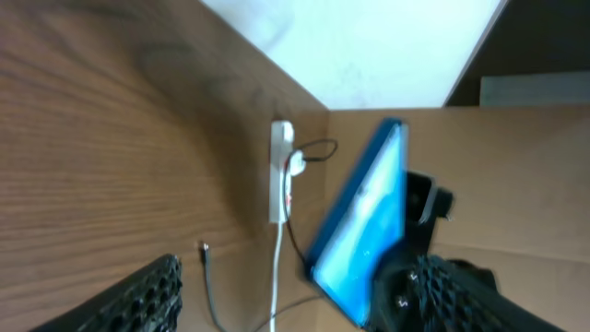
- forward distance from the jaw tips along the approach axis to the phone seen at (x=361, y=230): 2.8 centimeters
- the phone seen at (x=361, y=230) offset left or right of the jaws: 2.7 centimeters to the right
